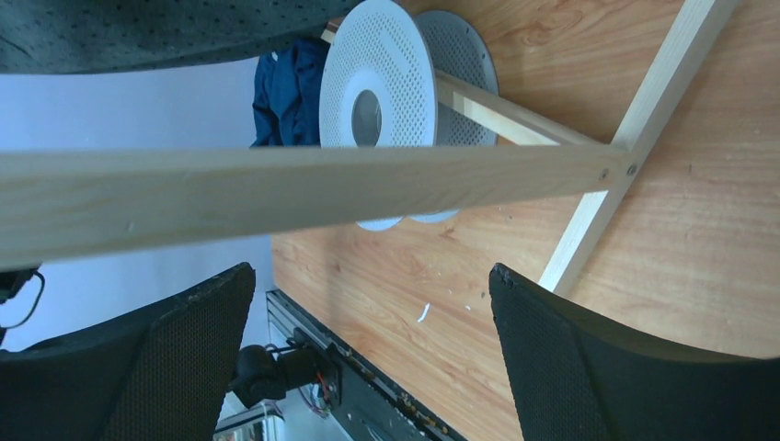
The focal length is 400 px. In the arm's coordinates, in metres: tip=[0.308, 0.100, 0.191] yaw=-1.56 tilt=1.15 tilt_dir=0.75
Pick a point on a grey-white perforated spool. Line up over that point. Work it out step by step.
Grey-white perforated spool: at (377, 62)
Going straight down, the gripper lands at: (614, 230)
Gap right in the image ≈ -0.165 m
Gap up in the image ≈ 0.127 m
Image right, in the arm's axes = (cos(yaw), sin(yaw)) = (cos(-1.56), sin(-1.56)) = (0.011, -1.000)
Image up, in the arm's axes = (-sin(yaw), cos(yaw)) = (1.000, 0.011)
Move = gap right · image right + gap up · image up = -0.165 · (0.011, -1.000) + 0.127 · (1.000, 0.011) = (0.125, 0.166) m
Goal = tip + move = (0.308, 0.100) + (0.125, 0.166) = (0.433, 0.266) m
Distance to move = √(0.125² + 0.166²) = 0.208 m
Lined up already (within 0.02 m)? 0.208 ≥ 0.02, so no
